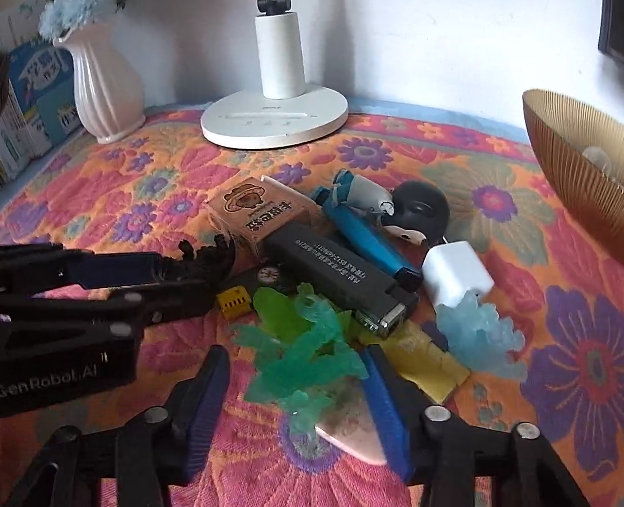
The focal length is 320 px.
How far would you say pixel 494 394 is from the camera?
11.8cm

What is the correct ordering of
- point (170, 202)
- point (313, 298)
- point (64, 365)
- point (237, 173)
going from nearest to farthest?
1. point (64, 365)
2. point (313, 298)
3. point (170, 202)
4. point (237, 173)

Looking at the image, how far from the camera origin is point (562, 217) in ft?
0.658

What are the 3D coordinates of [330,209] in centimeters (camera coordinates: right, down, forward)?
(1.0, -2.4, 17.6)

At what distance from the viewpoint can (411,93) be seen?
366 mm

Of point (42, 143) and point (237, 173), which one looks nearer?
point (237, 173)

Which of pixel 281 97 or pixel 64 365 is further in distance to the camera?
pixel 281 97

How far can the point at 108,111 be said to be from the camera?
29.7cm

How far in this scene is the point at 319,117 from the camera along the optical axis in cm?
28.1

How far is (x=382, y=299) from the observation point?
0.410 feet

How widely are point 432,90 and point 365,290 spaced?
34.8 centimetres

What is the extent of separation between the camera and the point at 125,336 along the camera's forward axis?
0.077m

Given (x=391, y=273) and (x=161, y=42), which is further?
(x=161, y=42)

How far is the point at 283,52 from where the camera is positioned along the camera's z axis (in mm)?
283

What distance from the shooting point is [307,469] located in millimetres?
102

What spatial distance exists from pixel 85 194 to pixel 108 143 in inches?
4.77

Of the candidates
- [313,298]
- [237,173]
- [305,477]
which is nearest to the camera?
[305,477]

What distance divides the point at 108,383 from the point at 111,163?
28.5cm

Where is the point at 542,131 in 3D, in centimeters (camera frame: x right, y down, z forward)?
(16.5, -8.9, 17.0)

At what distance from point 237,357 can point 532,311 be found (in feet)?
0.524

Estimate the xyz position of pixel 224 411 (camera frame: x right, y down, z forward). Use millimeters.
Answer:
(-36, 66, 118)

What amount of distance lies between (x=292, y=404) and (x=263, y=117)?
26.5 centimetres

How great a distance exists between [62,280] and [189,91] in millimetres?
402
